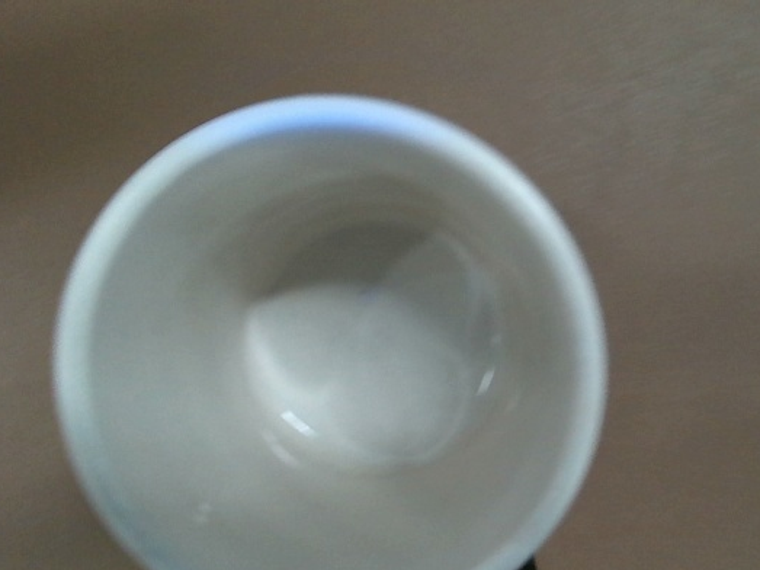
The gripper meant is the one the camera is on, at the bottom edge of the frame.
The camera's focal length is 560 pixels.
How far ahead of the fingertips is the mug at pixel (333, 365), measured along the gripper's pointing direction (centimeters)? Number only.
1.3
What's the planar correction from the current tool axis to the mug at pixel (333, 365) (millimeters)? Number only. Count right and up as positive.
(-25, 54)
